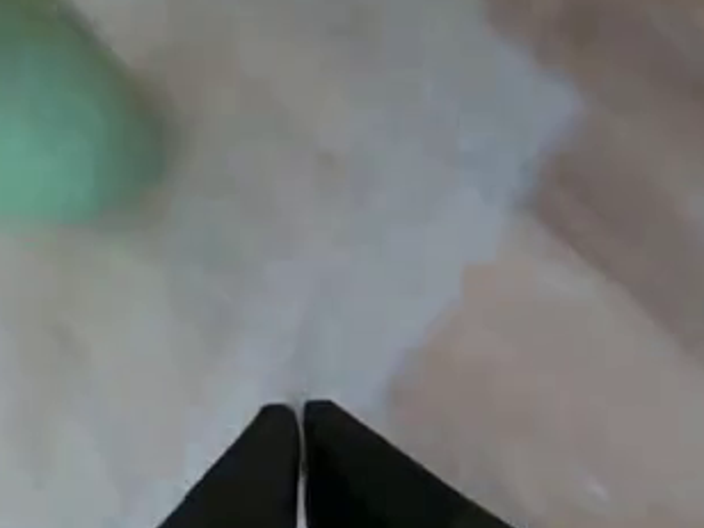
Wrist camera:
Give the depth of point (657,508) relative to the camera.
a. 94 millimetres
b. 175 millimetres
b. 175 millimetres

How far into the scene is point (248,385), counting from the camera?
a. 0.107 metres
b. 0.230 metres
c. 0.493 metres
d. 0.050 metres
b. 0.230 metres

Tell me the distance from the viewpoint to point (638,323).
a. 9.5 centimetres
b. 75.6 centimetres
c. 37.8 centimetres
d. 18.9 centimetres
d. 18.9 centimetres

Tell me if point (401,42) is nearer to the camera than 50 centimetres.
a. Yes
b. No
a. Yes

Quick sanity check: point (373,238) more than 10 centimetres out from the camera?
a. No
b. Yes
b. Yes

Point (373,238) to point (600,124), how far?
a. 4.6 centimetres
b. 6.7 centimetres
b. 6.7 centimetres

